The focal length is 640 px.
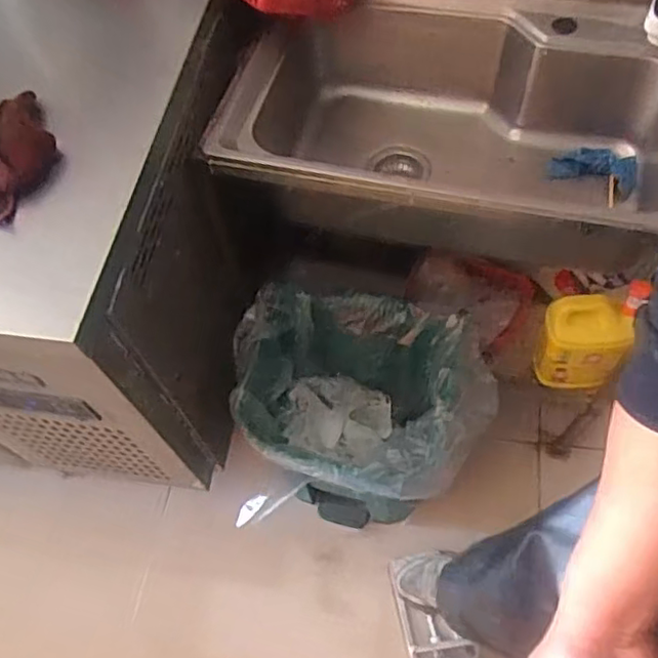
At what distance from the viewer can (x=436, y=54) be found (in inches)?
42.87

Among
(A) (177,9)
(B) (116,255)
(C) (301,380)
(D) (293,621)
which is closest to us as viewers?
(B) (116,255)

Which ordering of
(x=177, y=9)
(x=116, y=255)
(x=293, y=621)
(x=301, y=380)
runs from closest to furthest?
(x=116, y=255) → (x=177, y=9) → (x=301, y=380) → (x=293, y=621)

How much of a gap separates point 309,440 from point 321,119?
0.583 metres

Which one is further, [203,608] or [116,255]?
[203,608]

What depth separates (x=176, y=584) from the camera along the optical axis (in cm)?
174.1

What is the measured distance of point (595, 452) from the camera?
4.509ft

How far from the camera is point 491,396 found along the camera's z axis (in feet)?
3.552

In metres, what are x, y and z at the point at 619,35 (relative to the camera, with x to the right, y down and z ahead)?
(0.448, -0.453, 0.984)

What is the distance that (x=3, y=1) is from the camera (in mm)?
998

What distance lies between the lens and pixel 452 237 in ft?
3.037

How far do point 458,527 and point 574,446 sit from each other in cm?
30.8

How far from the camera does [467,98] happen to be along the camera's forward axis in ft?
3.768

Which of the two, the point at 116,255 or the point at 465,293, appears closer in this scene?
the point at 116,255

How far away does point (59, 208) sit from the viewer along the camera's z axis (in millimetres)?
774

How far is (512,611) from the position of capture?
657 mm

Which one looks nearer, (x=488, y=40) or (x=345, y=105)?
(x=488, y=40)

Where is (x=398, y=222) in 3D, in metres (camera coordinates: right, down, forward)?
(0.100, -0.153, 0.923)

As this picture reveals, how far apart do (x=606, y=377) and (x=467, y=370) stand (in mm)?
274

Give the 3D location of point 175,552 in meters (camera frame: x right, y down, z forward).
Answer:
(-0.414, 0.605, 1.725)

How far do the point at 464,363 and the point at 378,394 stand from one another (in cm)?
18.7

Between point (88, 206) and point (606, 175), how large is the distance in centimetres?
79.3

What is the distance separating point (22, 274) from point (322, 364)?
567mm
